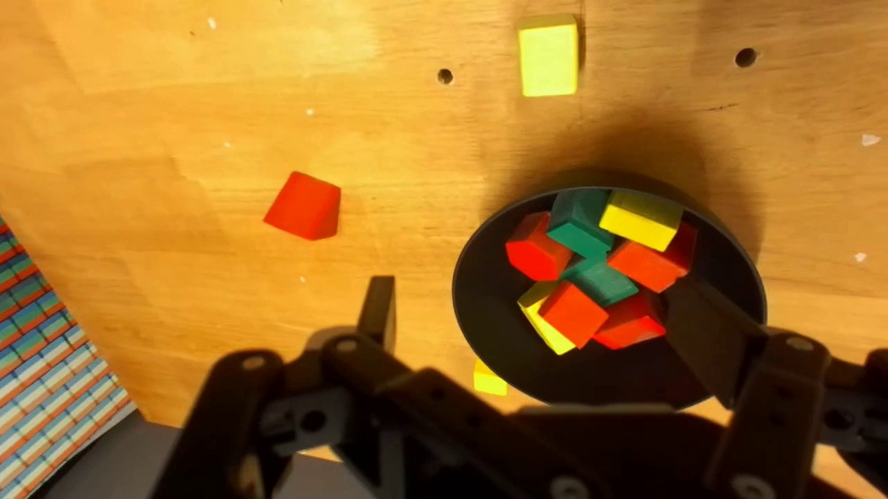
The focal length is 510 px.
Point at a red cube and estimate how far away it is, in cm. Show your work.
Position in the image: (652, 267)
Endpoints: (622, 272), (693, 250)
Span in the image = √((693 - 622)² + (272 - 250)²) = 74 px
True span ≈ 4.0 cm
Depth = focal length · true span / span in the image = 510 · 4.0 / 74 = 27.6 cm
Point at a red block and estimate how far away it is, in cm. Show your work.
Position in the image: (538, 255)
Endpoints: (516, 229), (567, 264)
Span in the image = √((567 - 516)² + (264 - 229)²) = 62 px
True span ≈ 3.8 cm
Depth = focal length · true span / span in the image = 510 · 3.8 / 62 = 31.3 cm
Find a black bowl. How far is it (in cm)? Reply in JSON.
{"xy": [596, 375], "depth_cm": 35.2}
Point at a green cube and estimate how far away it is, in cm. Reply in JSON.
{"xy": [581, 203], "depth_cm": 28.8}
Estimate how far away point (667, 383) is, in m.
0.323
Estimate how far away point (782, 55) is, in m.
0.248
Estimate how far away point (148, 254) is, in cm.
50.0
